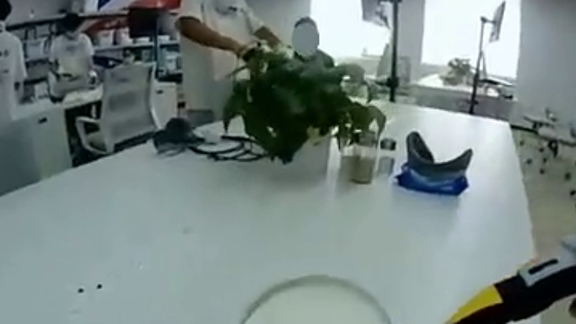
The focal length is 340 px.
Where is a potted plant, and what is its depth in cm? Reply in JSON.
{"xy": [294, 105], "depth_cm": 71.2}
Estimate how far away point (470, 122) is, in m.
1.60
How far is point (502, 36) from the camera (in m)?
4.53
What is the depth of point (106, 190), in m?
0.74
